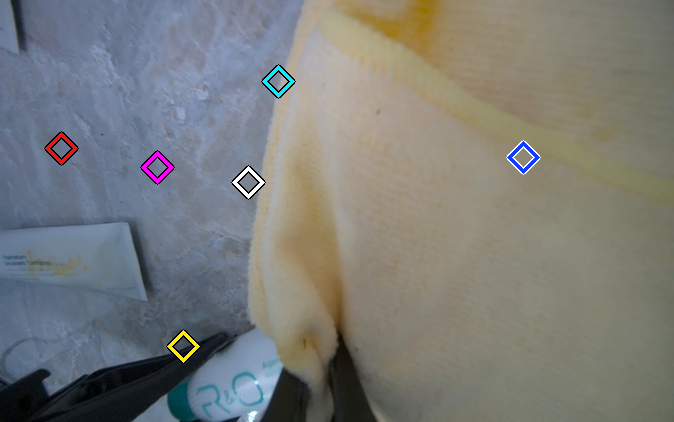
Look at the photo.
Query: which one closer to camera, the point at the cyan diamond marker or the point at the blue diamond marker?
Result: point at the blue diamond marker
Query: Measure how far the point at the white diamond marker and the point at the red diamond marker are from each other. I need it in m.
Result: 0.138
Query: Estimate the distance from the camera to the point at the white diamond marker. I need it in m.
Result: 0.113
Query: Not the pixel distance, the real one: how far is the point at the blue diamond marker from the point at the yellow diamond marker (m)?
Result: 0.209
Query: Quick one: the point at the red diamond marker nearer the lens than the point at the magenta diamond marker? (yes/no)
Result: No.
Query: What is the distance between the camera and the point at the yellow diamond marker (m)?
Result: 0.162
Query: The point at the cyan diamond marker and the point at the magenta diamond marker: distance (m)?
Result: 0.083
